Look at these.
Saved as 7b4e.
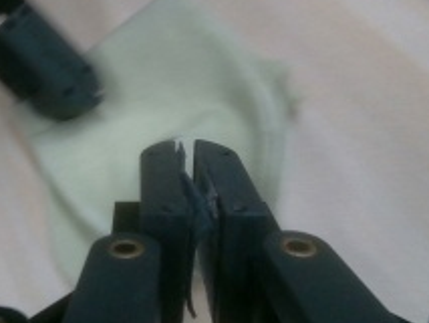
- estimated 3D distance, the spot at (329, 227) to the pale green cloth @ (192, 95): 2.5 in
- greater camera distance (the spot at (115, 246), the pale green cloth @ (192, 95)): The pale green cloth @ (192, 95)
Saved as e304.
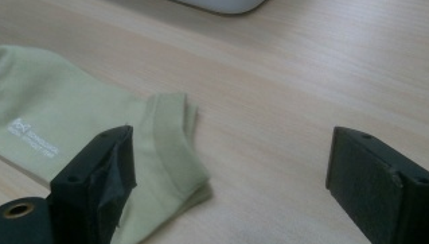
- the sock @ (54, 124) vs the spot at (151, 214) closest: The spot at (151, 214)
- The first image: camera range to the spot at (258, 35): 7.1 in
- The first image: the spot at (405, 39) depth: 7.0 in
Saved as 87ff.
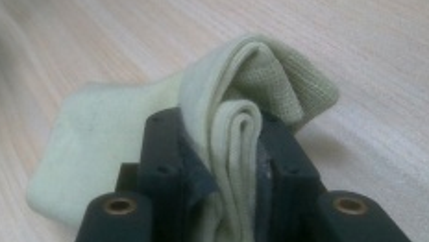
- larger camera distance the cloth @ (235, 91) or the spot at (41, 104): The spot at (41, 104)
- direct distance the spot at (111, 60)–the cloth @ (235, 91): 3.4 in
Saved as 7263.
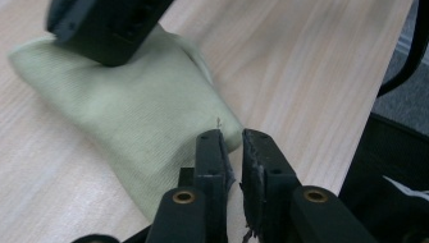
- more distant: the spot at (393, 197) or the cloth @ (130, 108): The spot at (393, 197)
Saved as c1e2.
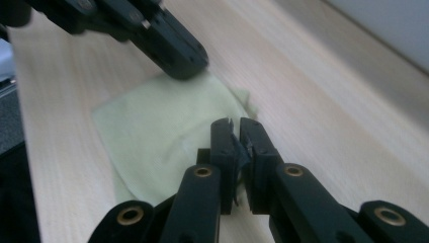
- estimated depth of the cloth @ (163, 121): 5.9 in
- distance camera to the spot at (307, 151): 5.0 in
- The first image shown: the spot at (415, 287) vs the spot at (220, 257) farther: The spot at (415, 287)
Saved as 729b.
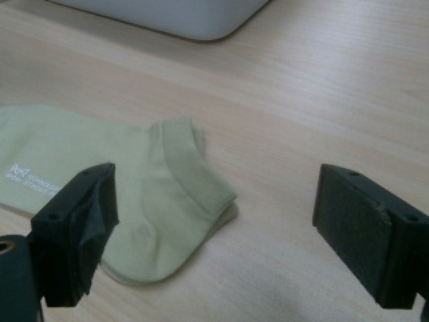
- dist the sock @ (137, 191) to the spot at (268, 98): 4.5 in
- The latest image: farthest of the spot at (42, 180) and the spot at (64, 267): The spot at (42, 180)
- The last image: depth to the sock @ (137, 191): 6.6 in
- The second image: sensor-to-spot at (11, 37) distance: 10.8 in
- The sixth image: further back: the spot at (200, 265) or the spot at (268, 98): The spot at (268, 98)
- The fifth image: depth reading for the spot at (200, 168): 2.7 in
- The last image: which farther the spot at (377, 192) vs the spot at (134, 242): The spot at (134, 242)
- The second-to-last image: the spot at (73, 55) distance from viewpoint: 7.6 in
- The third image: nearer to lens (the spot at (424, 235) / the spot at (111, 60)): The spot at (424, 235)
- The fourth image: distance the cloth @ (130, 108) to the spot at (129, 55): 0.7 in
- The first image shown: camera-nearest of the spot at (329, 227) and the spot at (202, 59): The spot at (329, 227)
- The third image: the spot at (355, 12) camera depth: 5.4 in
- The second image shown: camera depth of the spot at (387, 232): 2.9 in
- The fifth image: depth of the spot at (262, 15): 7.2 in
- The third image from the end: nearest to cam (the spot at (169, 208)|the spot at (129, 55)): The spot at (169, 208)
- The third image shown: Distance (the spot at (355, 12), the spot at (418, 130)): 1.8 in
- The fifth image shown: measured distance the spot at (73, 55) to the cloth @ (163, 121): 4.5 in
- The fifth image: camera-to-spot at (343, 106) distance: 5.4 in
